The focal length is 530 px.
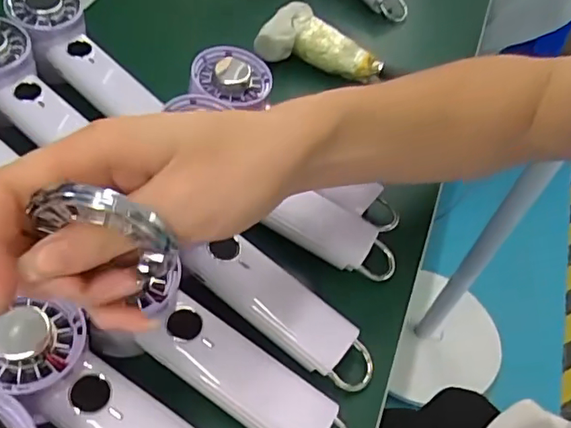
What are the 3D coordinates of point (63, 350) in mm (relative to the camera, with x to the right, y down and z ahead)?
(-116, 71, 263)

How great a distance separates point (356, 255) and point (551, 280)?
3.358 feet

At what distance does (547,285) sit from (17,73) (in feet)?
3.859

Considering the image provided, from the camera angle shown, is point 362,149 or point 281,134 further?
point 362,149

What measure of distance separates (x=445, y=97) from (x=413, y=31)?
409 millimetres

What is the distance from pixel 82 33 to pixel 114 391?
323 mm

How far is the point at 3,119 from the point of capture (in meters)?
0.406

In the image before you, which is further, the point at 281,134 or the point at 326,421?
the point at 326,421

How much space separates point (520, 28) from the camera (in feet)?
4.631

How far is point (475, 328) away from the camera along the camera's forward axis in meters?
1.232

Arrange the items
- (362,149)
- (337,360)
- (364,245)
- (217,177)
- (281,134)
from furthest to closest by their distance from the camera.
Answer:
(364,245), (337,360), (362,149), (281,134), (217,177)

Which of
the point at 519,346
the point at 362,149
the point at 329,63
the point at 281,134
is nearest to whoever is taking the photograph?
the point at 281,134

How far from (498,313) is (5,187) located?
4.031 ft

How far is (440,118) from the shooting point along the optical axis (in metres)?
0.332

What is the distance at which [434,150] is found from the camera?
13.30 inches

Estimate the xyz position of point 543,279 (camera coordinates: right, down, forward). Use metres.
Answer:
(0.567, 0.153, 1.228)

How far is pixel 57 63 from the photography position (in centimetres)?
44.2

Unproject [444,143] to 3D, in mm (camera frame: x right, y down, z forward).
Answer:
(96, -41, 342)

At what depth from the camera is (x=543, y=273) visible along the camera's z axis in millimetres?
1229

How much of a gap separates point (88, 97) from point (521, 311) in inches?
43.25

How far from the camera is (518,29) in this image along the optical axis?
1.410 metres

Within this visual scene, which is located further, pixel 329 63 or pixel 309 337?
pixel 329 63

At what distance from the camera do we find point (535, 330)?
1.240 meters
